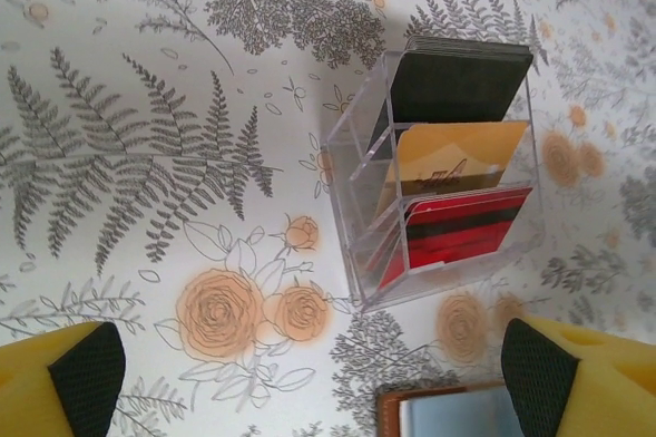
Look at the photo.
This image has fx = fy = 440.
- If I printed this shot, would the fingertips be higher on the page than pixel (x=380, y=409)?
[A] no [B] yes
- B
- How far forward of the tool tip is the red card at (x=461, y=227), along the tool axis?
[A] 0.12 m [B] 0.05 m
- A
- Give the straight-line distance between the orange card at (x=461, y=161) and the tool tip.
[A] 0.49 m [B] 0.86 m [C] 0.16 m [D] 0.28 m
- C
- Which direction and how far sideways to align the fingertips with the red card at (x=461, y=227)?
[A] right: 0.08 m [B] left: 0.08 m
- A
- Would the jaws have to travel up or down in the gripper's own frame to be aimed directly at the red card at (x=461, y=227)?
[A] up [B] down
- B
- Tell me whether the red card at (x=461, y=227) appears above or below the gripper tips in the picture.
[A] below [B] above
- B
